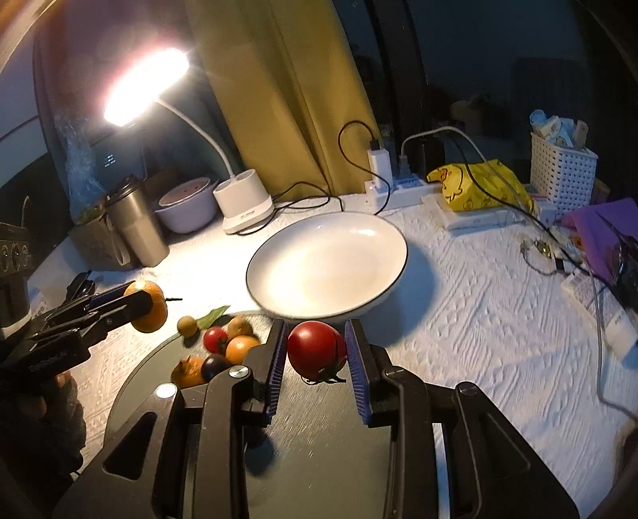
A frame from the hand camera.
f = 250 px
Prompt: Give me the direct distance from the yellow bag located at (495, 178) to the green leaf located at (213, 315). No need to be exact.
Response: 39 centimeters

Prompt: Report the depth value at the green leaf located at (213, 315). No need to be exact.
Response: 26 centimeters

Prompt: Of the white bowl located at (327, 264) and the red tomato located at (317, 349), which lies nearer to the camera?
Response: The red tomato

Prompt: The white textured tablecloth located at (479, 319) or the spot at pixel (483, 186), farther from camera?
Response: The spot at pixel (483, 186)

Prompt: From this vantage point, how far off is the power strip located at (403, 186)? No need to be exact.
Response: 36 centimeters

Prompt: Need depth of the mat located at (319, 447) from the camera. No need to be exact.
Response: 13 centimeters

